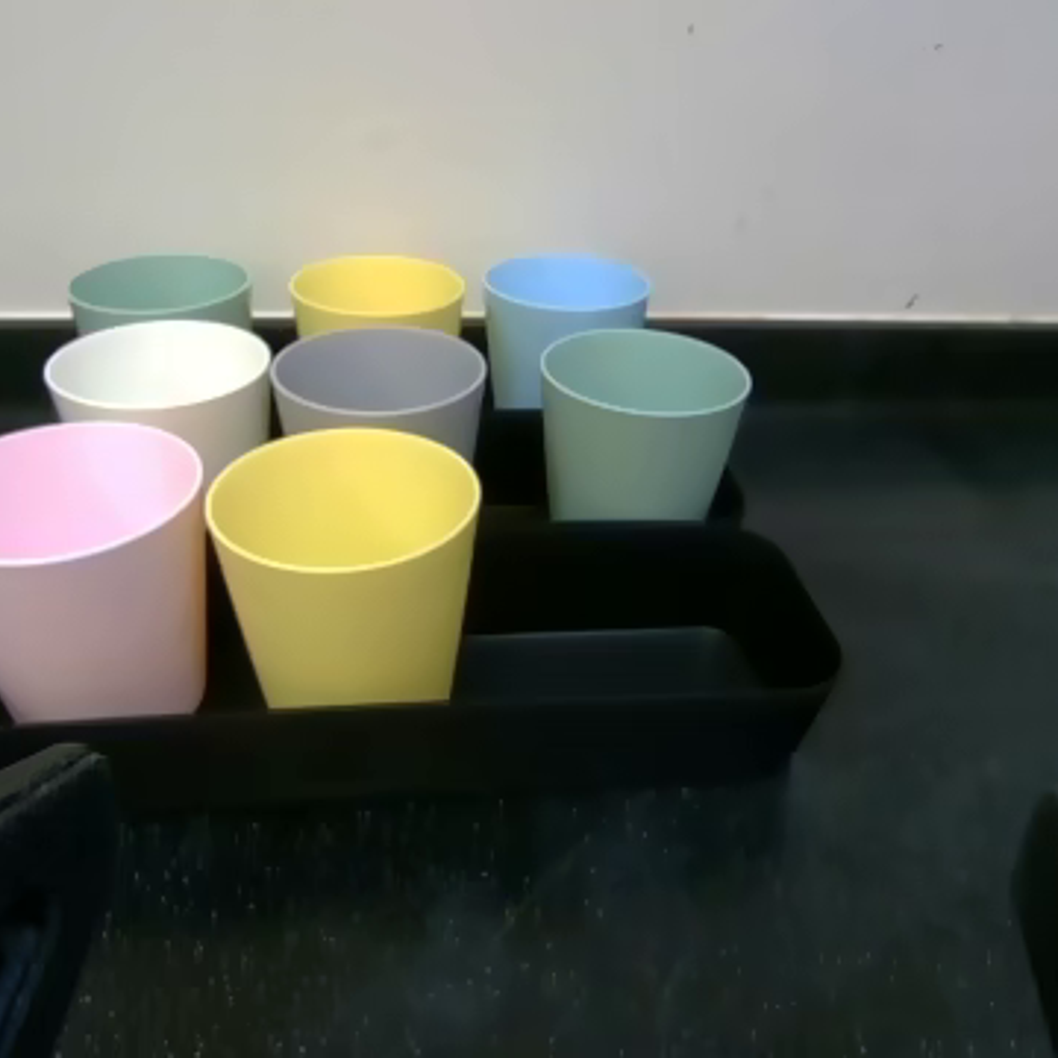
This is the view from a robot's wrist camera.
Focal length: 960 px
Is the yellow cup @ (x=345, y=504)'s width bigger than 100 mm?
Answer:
No.
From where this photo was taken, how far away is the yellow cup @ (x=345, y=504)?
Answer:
29.7 cm.
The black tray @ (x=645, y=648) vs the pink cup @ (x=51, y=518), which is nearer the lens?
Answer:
The pink cup.
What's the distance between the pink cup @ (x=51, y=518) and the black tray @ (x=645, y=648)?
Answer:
19.9 cm.
